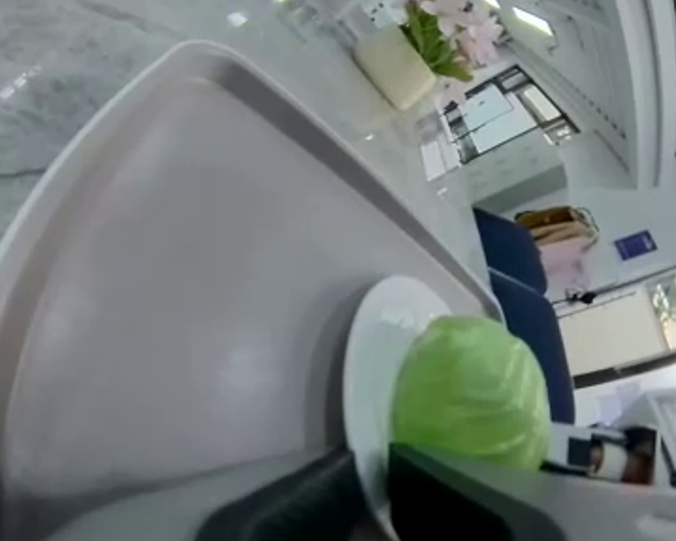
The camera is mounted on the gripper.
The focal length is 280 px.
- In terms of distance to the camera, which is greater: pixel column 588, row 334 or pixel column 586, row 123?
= pixel column 586, row 123
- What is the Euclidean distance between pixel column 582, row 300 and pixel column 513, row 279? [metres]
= 2.96
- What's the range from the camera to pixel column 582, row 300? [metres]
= 2.43
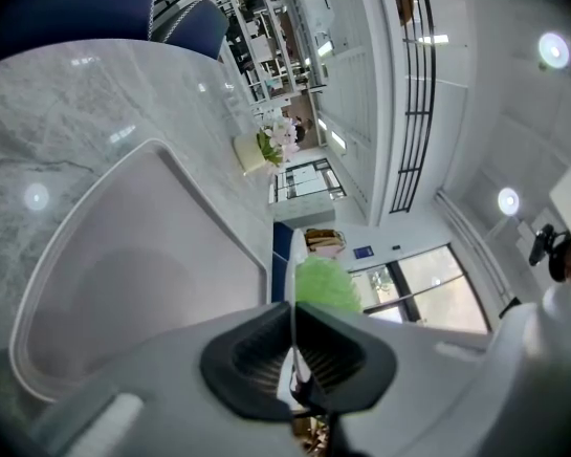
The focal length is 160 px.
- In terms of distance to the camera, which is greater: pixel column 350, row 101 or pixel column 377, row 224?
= pixel column 377, row 224
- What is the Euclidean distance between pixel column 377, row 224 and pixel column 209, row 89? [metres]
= 4.76
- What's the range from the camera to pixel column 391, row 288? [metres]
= 3.29
